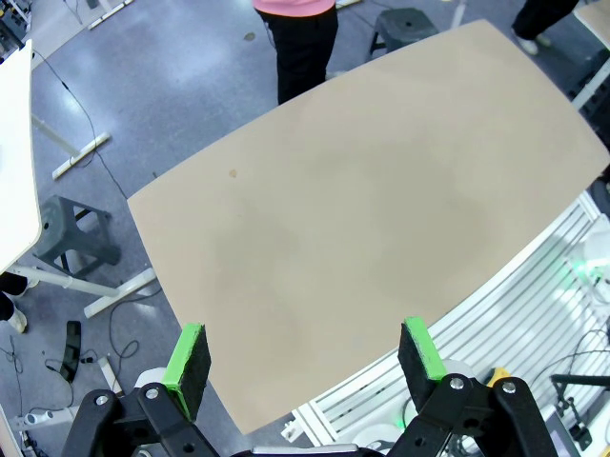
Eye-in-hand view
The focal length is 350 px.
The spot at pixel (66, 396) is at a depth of 1.48 m.
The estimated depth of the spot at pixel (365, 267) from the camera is 0.68 m.
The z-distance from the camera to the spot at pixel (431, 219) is 0.69 m.
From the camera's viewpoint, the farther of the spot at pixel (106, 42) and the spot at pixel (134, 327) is the spot at pixel (106, 42).
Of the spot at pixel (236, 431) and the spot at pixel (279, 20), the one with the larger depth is the spot at pixel (236, 431).
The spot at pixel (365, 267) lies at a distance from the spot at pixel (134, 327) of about 1.39 m.
